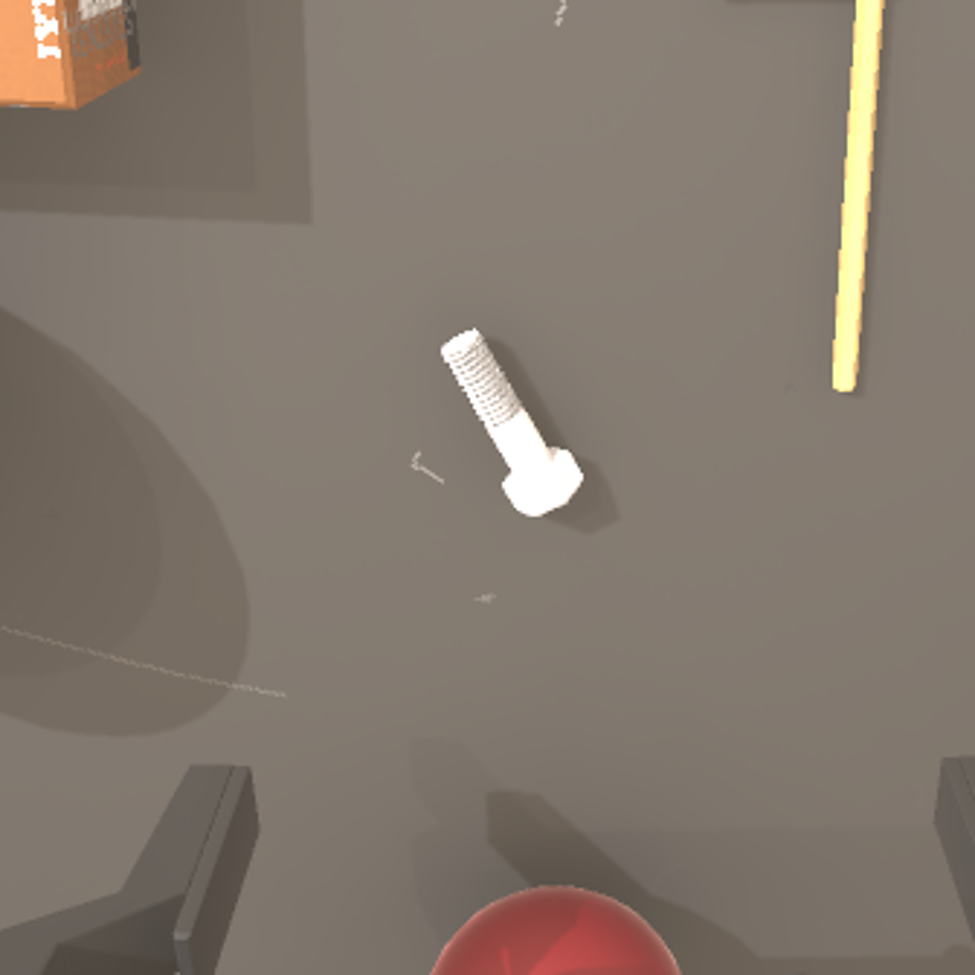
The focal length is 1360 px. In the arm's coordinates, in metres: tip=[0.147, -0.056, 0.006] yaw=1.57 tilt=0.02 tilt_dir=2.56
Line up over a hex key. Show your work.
Hex key: at (860, 126)
Spot straight below the gripper: (593, 618)
Offset right in the picture ≈ 0.035 m
Offset up in the picture ≈ 0.074 m
Picture right, in the arm's axes = (cos(yaw), sin(yaw)) = (cos(1.57), sin(1.57)) = (0.001, 1.000)
Picture up, in the arm's axes = (-sin(yaw), cos(yaw)) = (-1.000, 0.001)
Move = offset right × picture right + offset up × picture up = 0.035 × (0.001, 1.000) + 0.074 × (-1.000, 0.001) = (-0.074, 0.035) m
Target = tip + move = (0.147, -0.056) + (-0.074, 0.035) = (0.073, -0.021) m
Distance to move = √((-0.074)² + 0.035²) = 0.082 m
Lined up before moving (within 0.02 m)? 0.082 ≥ 0.02, so no
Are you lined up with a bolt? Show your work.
Bolt: at (512, 430)
Spot straight below the gripper: (593, 618)
Offset right in the picture ≈ -0.010 m
Offset up in the picture ≈ 0.035 m
Picture right, in the arm's axes = (cos(yaw), sin(yaw)) = (cos(1.57), sin(1.57)) = (0.001, 1.000)
Picture up, in the arm's axes = (-sin(yaw), cos(yaw)) = (-1.000, 0.001)
Move = offset right × picture right + offset up × picture up = -0.010 × (0.001, 1.000) + 0.035 × (-1.000, 0.001) = (-0.035, -0.010) m
Target = tip + move = (0.147, -0.056) + (-0.035, -0.010) = (0.112, -0.066) m
Distance to move = √((-0.035)² + (-0.010)²) = 0.036 m
Lined up (within 0.02 m)? 0.036 ≥ 0.02, so no
